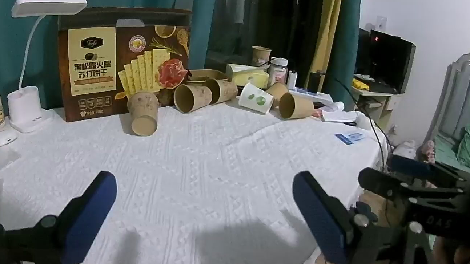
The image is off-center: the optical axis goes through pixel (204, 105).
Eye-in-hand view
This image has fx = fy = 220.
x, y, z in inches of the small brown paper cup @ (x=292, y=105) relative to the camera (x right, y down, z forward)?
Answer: (9.3, -0.4, 22.3)
